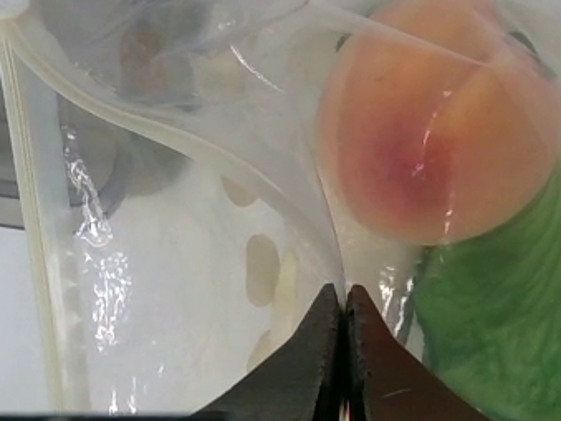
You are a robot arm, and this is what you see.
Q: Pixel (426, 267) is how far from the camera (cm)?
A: 25.0cm.
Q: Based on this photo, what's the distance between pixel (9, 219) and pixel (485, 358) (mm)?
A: 356mm.
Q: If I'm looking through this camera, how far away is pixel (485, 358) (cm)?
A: 23.5cm.
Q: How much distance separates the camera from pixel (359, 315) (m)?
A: 0.128m.
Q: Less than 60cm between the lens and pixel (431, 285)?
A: Yes.
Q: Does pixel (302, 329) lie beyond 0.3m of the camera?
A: No.
